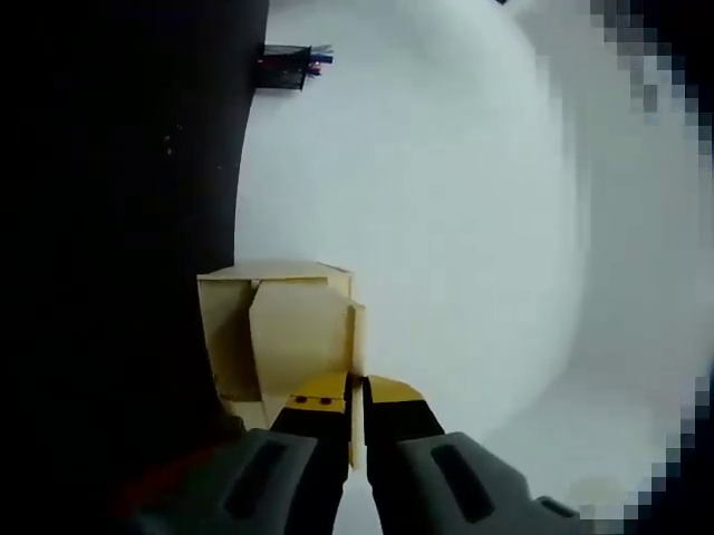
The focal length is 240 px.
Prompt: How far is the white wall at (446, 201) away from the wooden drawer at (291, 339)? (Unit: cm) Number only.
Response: 49.8

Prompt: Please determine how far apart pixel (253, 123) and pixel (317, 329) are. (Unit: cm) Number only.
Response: 42.8

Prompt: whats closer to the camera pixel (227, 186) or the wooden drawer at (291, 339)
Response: wooden drawer at (291, 339)

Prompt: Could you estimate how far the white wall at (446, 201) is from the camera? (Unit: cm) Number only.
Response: 50.6

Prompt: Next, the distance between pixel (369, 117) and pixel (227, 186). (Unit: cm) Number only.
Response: 32.6

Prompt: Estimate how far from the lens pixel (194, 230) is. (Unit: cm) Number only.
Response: 16.6

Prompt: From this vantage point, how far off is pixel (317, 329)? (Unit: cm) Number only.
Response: 11.2

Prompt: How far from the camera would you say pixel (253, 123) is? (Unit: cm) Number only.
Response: 35.2

